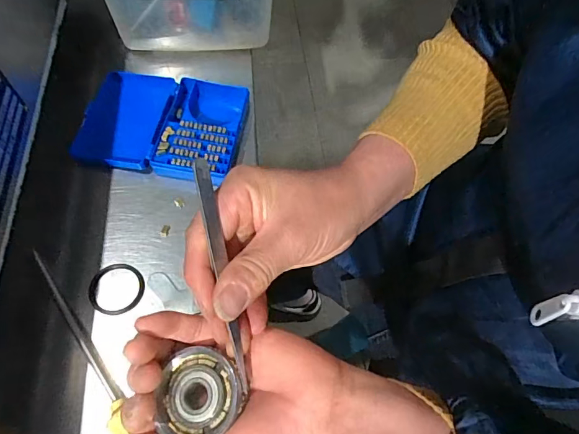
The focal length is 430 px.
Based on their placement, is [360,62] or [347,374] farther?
[360,62]

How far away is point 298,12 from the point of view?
1.390m

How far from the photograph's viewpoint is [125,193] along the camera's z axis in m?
0.378

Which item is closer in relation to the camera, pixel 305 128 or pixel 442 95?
pixel 442 95

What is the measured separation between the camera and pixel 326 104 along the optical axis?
1301mm

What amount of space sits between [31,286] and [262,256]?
247 mm

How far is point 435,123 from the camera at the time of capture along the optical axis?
0.302 m

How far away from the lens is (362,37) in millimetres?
1429

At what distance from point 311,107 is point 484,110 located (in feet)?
3.308

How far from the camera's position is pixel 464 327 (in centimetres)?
33.3

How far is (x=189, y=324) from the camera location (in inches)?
9.09

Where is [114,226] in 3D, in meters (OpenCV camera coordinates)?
(-0.148, 0.008, 0.363)

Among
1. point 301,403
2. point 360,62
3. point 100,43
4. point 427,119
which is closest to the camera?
point 301,403

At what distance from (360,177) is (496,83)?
14.6cm

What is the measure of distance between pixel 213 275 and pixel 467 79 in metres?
0.235

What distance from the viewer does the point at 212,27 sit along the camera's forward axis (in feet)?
1.437

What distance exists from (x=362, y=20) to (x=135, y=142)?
122.0 cm

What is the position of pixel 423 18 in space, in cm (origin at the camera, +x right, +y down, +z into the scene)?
(45.5, -67.3, 145.7)

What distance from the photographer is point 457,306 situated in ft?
1.121

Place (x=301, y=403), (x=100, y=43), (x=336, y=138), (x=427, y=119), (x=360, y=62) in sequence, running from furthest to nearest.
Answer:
(x=360, y=62), (x=336, y=138), (x=100, y=43), (x=427, y=119), (x=301, y=403)

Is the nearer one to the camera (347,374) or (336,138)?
(347,374)

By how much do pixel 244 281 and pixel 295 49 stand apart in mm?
1270

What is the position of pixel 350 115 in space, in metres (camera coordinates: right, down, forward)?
(0.182, -0.305, 1.284)
